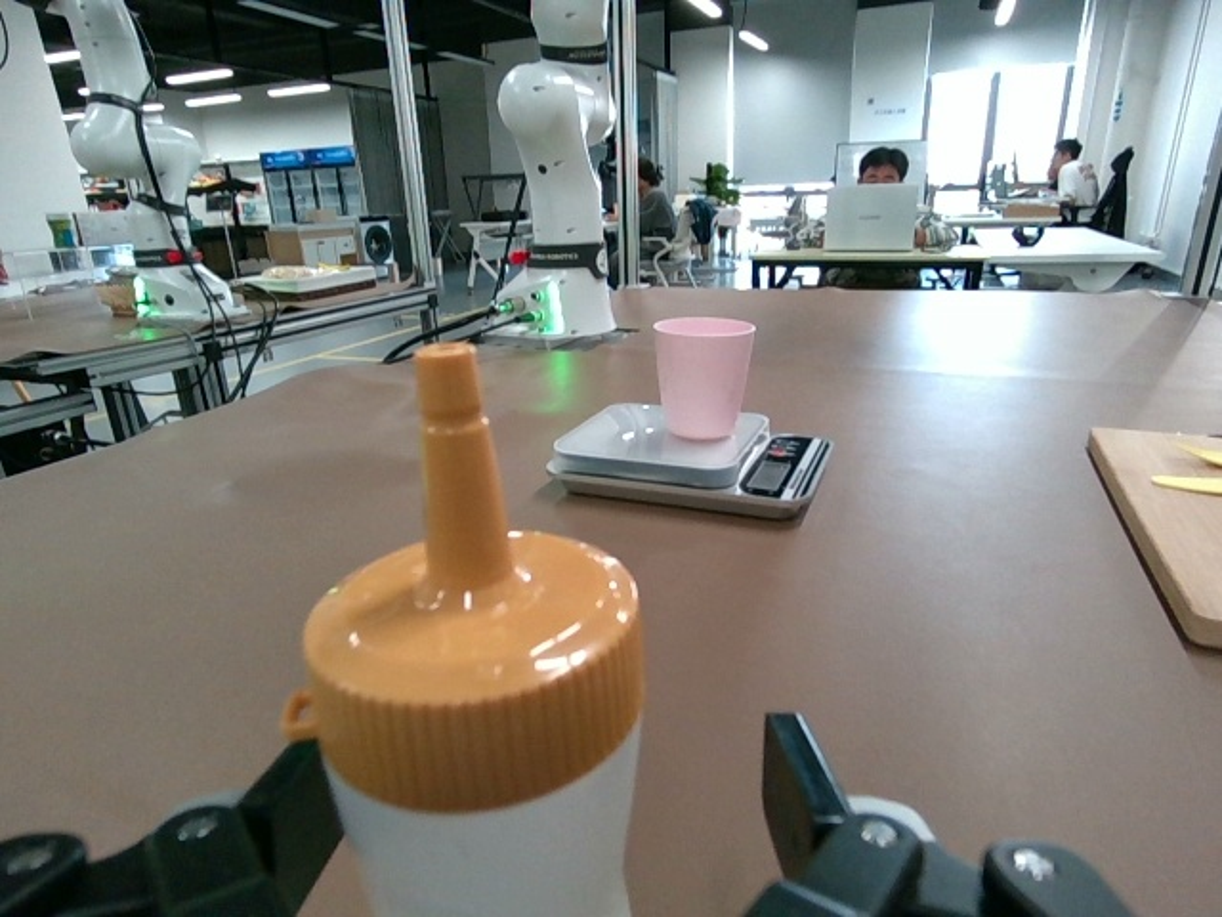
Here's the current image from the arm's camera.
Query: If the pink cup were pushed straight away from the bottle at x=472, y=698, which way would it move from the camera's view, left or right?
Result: Right.
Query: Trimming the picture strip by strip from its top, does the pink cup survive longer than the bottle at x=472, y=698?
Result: No.
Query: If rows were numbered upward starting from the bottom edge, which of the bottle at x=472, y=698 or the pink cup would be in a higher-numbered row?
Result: The pink cup.
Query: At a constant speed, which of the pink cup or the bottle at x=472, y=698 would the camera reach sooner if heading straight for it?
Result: The bottle.
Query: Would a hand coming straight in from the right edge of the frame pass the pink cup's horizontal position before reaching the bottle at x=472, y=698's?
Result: Yes.
